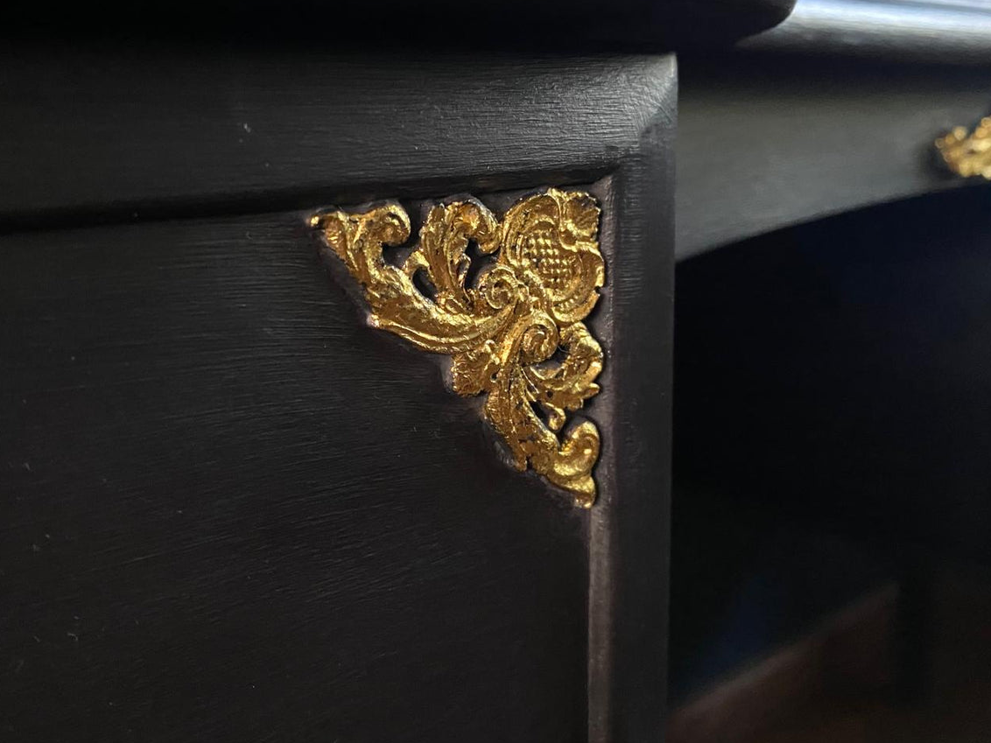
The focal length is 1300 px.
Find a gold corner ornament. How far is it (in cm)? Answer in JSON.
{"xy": [495, 312], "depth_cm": 23.9}
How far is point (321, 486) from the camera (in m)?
0.22
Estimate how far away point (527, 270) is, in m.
0.24
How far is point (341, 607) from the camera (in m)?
0.23
